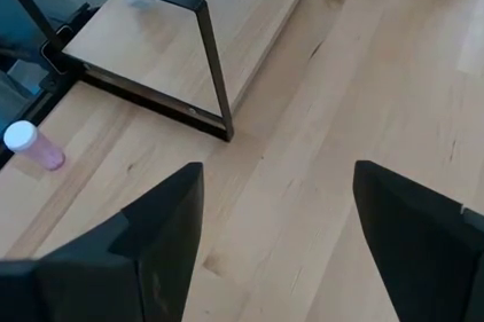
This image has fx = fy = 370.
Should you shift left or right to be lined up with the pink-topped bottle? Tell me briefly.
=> Looks like left.
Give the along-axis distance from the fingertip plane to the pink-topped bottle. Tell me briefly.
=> About 0.199 m along the axis.
